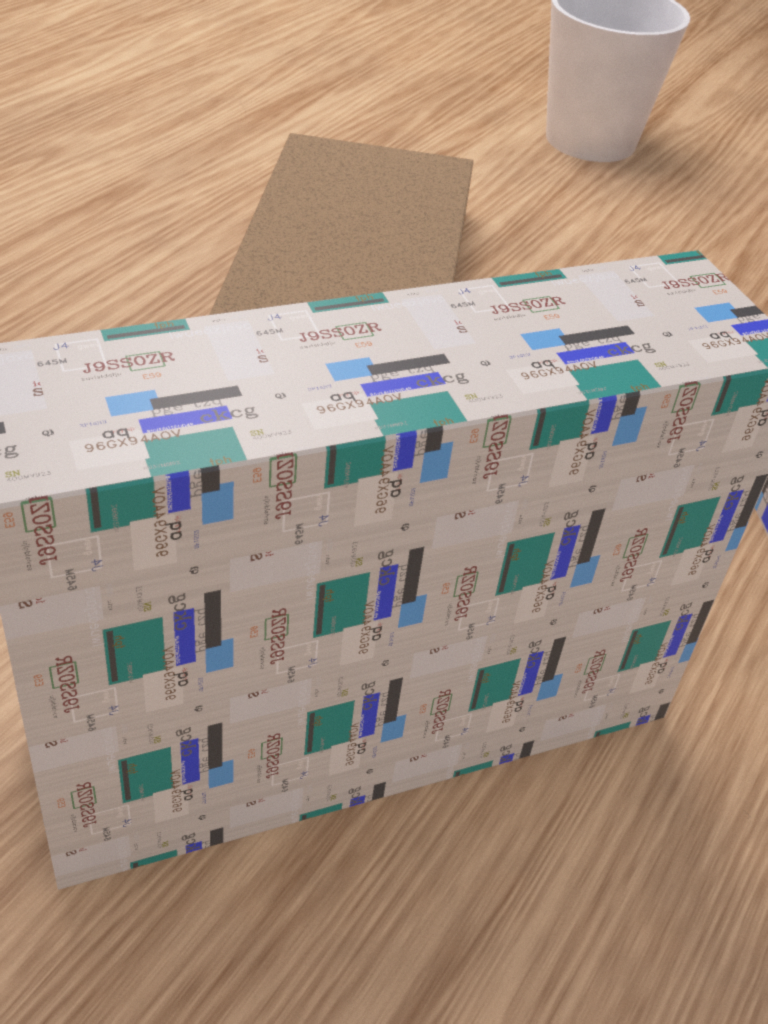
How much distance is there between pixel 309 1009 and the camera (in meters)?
0.319

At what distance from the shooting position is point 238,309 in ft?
1.654

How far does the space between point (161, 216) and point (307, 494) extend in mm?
403

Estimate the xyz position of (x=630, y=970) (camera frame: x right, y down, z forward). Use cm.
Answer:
(7.2, 13.4, 33.5)

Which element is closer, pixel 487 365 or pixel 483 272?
pixel 487 365

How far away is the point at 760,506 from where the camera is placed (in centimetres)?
48.3

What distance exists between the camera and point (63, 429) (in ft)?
0.825

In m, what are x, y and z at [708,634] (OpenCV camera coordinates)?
(0.123, 0.046, 0.434)

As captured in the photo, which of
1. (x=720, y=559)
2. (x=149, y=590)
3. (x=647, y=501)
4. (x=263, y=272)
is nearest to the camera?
(x=149, y=590)

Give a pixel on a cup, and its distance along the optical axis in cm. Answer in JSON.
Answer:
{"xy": [608, 72], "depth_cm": 66.8}

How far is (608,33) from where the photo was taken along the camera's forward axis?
651mm

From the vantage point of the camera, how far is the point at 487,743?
1.213ft

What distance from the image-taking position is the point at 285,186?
0.588 meters

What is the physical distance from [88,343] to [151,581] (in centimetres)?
6.0

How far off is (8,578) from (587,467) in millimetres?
143

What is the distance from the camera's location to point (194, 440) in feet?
0.829

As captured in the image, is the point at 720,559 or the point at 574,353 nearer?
the point at 574,353

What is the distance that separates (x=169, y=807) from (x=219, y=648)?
0.221 feet
